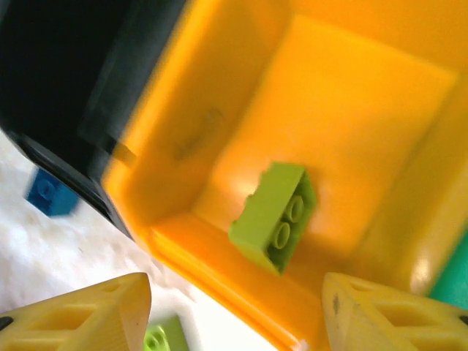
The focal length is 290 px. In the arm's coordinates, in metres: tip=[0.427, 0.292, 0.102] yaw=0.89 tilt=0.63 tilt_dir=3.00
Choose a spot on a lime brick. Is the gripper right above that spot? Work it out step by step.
Lime brick: pixel (274, 216)
Where the gripper would land: (270, 258)
Gap right in the image ≈ 0.004 m
Gap up in the image ≈ 0.021 m
Image right, in the arm's axes = (cos(yaw), sin(yaw)) = (cos(0.89), sin(0.89)) = (0.629, 0.777)
Image up, in the arm's axes = (-sin(yaw), cos(yaw)) = (-0.777, 0.629)
Move = gap right × image right + gap up × image up = 0.004 × (0.629, 0.777) + 0.021 × (-0.777, 0.629) = (-0.014, 0.016) m
New position = tip + move = (0.427, 0.292) + (-0.014, 0.016) = (0.413, 0.308) m
Distance to move = √((-0.014)² + 0.016²) = 0.021 m
Lined up (within 0.02 m)? 0.021 ≥ 0.02, so no
